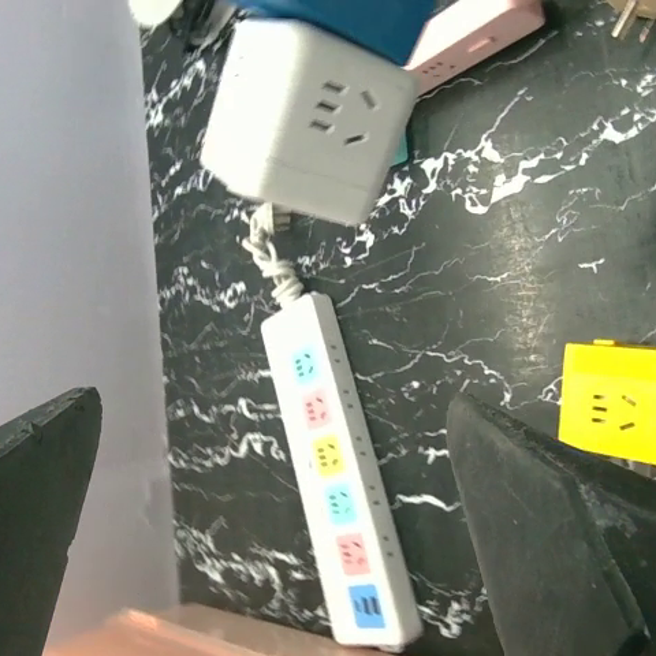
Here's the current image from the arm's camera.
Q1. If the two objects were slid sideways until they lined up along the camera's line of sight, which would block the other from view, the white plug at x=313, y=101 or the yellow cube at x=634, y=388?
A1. the white plug

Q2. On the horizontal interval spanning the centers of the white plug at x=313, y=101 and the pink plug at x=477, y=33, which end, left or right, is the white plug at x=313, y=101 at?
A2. left

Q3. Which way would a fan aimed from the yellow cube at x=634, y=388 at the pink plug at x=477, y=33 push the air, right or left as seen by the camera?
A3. left

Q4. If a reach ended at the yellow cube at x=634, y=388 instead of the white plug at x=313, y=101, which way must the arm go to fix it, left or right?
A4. left

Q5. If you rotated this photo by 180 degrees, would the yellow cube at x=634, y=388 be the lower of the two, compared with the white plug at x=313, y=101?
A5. no

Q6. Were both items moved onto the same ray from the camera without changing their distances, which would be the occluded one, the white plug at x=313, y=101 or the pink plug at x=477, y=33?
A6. the pink plug

